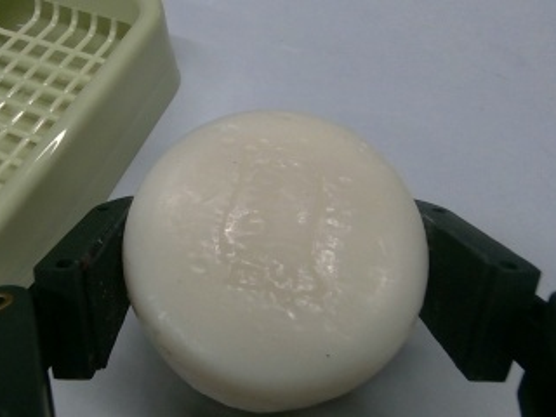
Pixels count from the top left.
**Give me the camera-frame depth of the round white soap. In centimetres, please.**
7.0

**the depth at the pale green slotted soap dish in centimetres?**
13.4

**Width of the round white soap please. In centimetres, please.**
5.9

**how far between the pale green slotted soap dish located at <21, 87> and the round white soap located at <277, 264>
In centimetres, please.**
11.9

